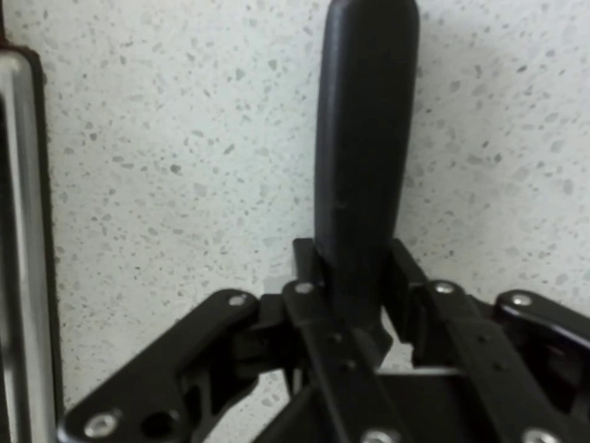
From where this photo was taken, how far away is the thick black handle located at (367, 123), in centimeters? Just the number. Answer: 13.5
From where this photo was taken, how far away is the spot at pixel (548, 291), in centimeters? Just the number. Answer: 17.3
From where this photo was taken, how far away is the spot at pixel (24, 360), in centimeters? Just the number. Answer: 18.2
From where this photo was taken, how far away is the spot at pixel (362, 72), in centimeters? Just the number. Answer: 12.9
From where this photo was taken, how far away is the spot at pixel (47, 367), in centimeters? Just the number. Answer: 18.8
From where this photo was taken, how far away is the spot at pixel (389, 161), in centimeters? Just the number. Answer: 14.0
